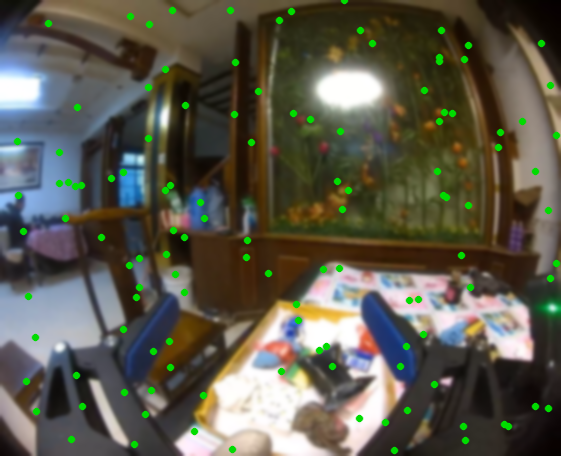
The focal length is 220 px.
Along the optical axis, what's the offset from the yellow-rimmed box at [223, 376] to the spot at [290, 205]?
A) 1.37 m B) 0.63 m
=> A
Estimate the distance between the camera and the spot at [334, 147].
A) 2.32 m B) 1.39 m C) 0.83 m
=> B
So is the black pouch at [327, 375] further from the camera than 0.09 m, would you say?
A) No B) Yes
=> B
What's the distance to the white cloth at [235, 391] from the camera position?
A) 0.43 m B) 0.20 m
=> B
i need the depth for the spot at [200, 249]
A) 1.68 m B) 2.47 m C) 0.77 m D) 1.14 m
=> A
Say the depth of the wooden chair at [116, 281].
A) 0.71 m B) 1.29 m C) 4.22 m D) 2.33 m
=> A
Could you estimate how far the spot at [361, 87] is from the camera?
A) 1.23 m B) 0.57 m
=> A
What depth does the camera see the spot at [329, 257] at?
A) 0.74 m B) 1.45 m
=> B
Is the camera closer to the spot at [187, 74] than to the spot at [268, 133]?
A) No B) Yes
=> A
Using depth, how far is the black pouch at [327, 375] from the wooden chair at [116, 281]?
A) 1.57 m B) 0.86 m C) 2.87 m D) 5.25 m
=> B
